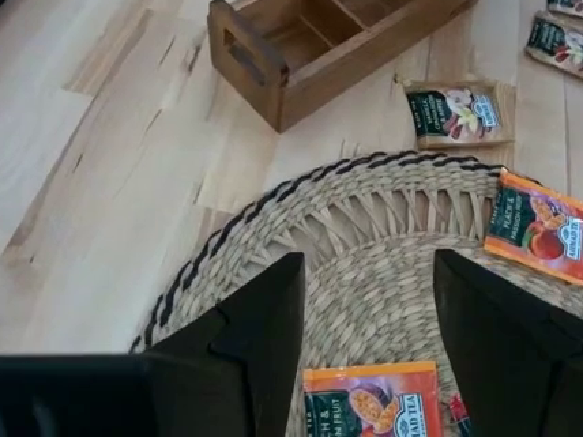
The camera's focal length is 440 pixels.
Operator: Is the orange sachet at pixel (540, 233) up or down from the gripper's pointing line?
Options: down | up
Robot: down
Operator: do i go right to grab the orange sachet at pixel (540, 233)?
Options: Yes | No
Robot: Yes
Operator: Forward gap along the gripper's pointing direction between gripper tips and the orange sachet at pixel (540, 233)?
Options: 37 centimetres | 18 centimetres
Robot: 18 centimetres
